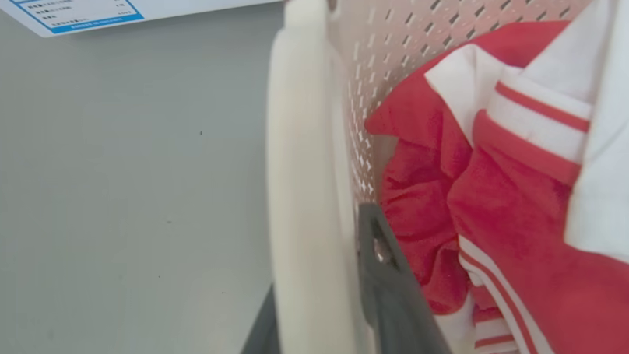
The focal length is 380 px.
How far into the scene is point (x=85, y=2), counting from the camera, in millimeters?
236
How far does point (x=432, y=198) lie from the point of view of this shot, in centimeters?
15.5
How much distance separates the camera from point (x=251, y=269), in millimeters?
259
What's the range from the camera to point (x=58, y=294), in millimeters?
271
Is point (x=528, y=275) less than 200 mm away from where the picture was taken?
yes
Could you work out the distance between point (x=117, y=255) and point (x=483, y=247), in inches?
9.4
